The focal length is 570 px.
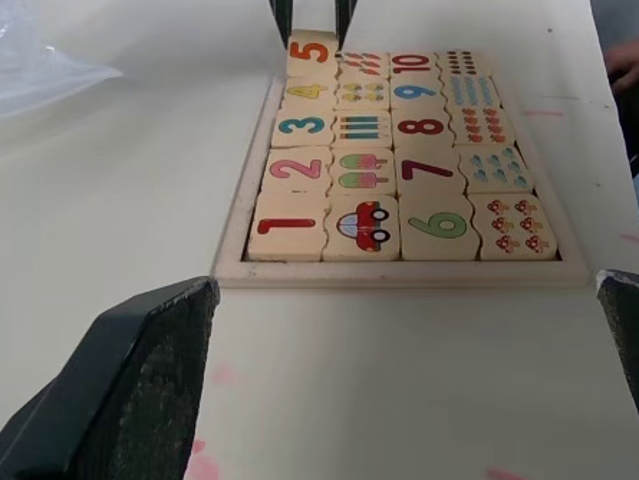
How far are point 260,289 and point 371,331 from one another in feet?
0.138

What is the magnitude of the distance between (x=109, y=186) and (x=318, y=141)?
9.2 cm

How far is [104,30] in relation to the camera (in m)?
0.389

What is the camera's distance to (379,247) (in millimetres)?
204

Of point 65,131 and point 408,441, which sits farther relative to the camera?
point 65,131

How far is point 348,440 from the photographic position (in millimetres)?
153

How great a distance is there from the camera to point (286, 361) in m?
0.174

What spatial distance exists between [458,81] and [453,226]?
125 millimetres

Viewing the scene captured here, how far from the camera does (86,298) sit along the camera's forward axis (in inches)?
7.75

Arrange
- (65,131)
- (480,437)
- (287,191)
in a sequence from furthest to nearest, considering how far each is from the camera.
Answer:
(65,131) > (287,191) > (480,437)

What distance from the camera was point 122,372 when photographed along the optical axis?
0.065 meters

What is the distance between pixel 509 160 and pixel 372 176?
0.062m

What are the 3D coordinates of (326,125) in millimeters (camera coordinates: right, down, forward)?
(4, -54, 271)

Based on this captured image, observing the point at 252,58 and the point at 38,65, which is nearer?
the point at 38,65

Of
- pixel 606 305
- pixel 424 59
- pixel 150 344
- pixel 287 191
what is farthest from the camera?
pixel 424 59

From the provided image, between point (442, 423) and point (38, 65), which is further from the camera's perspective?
point (38, 65)

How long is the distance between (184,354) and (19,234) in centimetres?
17.0

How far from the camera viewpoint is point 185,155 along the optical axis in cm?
26.4

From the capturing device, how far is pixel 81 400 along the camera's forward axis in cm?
6.2

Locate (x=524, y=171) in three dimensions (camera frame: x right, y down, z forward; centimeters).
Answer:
(8.8, -2.9, 23.7)

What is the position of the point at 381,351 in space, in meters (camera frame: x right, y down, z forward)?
(0.019, 0.034, 0.175)

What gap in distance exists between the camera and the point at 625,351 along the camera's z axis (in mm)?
91

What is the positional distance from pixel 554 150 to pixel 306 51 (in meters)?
0.150
